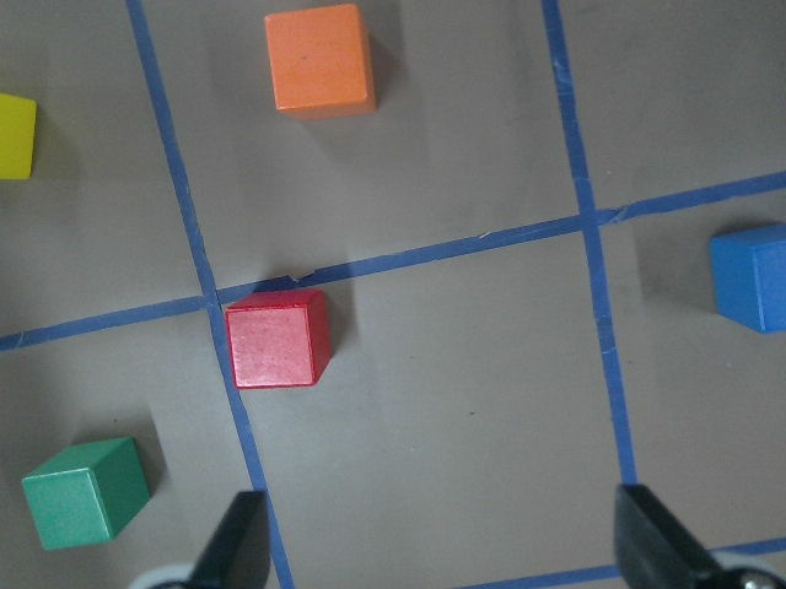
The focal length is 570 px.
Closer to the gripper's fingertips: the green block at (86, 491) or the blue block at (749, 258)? The blue block.
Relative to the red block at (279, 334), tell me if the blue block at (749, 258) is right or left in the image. Right.
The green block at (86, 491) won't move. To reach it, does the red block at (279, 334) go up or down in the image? Down.
